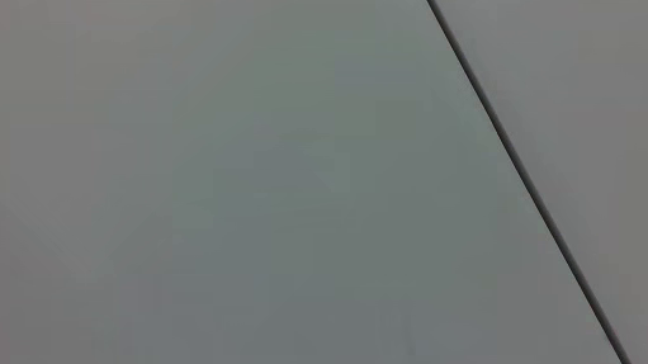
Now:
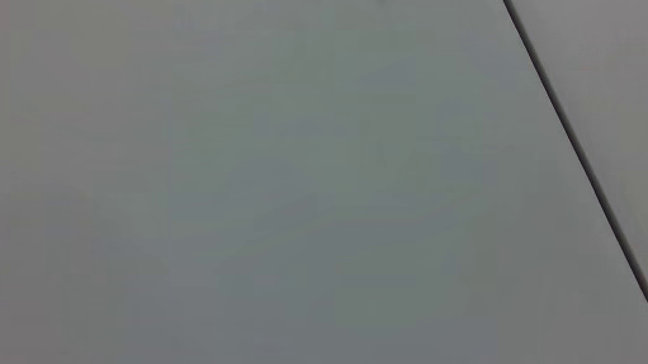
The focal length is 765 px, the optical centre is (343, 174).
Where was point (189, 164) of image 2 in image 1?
[82, 122]
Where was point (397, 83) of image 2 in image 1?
[294, 27]
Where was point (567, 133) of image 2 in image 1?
[464, 69]
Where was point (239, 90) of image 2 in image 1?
[130, 43]
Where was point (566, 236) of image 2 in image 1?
[467, 169]
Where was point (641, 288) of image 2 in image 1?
[540, 214]
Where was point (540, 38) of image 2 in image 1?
out of view
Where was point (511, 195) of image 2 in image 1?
[413, 133]
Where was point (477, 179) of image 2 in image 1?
[379, 119]
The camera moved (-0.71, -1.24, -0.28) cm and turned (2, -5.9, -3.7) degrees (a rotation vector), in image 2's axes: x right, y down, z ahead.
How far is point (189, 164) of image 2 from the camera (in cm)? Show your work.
Match in image 1: (82, 122)
Lens distortion: small
Without the rotation = (82, 122) rotated by (-2, 5.9, 3.7) degrees = (171, 136)
Shift in y = 136 - 164 = -28 px
Pixels from centre = 136 - 174 = -38 px
Depth = (focal length × move down - pixels from centre × move ahead) / shift = (765 × (-1.24) - (-38) × (-0.28)) / (-28) = (-948.6 - 10.64) / (-28) = -959.24 / (-28) = 34.3 cm
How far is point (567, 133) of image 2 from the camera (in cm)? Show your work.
Match in image 1: (464, 69)
Lens distortion: small
Without the rotation = (464, 69) rotated by (-2, 5.9, 3.7) degrees = (552, 105)
Shift in y = 105 - 133 = -28 px
Pixels from centre = 105 - 174 = -69 px
Depth = (focal length × move down - pixels from centre × move ahead) / shift = (765 × (-1.24) - (-69) × (-0.28)) / (-28) = (-948.6 - 19.32) / (-28) = -967.92 / (-28) = 34.6 cm
